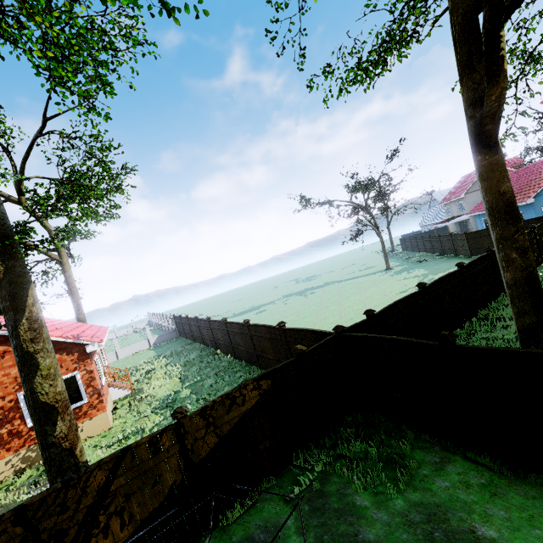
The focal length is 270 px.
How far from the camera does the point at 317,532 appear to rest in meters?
4.89

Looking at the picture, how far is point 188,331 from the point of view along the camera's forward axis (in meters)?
25.9

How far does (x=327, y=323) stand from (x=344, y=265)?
43.4 m

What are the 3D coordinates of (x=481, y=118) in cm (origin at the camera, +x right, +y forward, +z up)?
(451, 583, 329)

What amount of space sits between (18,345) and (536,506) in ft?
36.3

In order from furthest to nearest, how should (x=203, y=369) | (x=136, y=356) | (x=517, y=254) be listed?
1. (x=136, y=356)
2. (x=203, y=369)
3. (x=517, y=254)

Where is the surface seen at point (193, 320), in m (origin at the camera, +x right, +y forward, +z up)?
(-6.55, 22.91, -4.12)

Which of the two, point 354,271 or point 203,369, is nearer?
point 203,369

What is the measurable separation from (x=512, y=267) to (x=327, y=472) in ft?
20.8

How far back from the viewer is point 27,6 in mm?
9273

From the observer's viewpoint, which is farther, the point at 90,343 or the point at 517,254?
the point at 90,343

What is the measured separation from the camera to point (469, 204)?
39.5m

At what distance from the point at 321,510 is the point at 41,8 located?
653 inches

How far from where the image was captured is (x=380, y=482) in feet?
18.0

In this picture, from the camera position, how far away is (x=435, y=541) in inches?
166

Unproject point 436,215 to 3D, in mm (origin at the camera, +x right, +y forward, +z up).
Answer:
(35158, 57844, 12021)

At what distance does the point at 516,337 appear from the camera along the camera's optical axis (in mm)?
9367

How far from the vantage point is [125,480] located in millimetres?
4934

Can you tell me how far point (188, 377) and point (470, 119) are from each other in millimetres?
16202

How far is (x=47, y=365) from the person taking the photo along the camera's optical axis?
23.2 feet

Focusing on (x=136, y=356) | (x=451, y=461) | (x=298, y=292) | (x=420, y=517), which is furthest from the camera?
(x=298, y=292)

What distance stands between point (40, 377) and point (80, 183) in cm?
2983

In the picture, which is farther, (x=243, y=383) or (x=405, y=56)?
(x=405, y=56)
